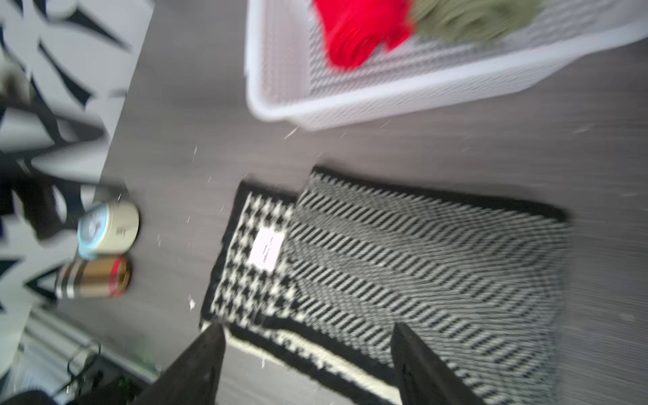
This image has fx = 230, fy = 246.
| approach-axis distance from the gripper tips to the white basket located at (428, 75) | 16 cm |
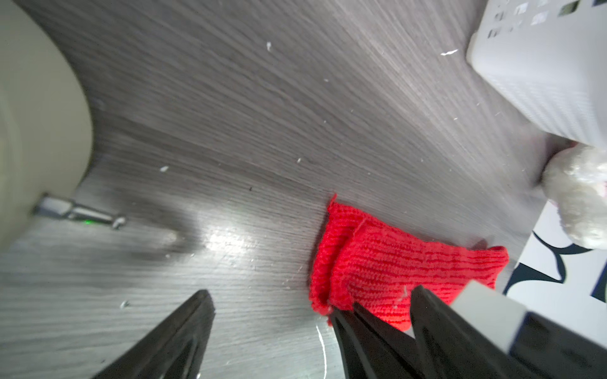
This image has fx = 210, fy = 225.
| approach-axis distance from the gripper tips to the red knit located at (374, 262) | 7 cm |
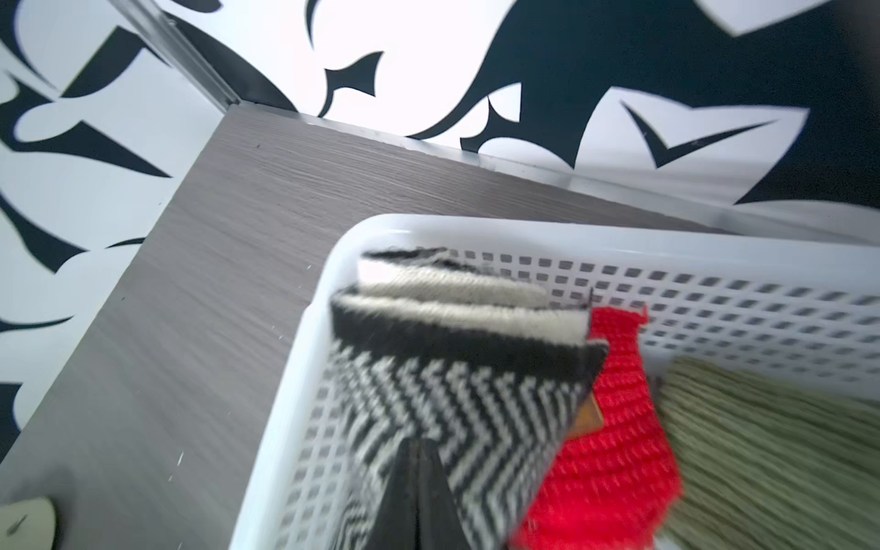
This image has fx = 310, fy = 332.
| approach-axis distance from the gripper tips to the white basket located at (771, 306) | 6 cm |
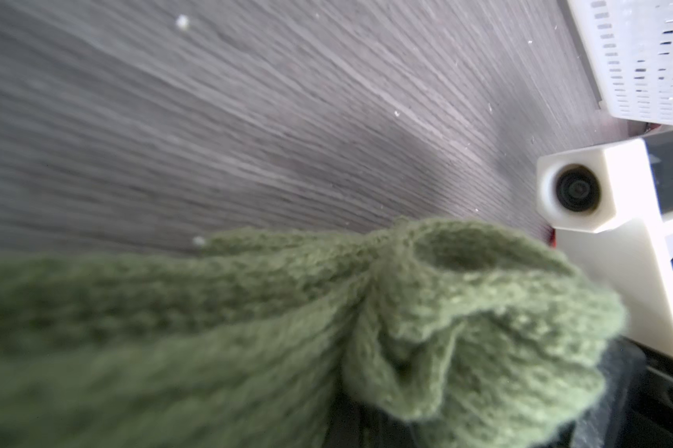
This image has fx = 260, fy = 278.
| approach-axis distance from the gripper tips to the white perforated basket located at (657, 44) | 15 cm |
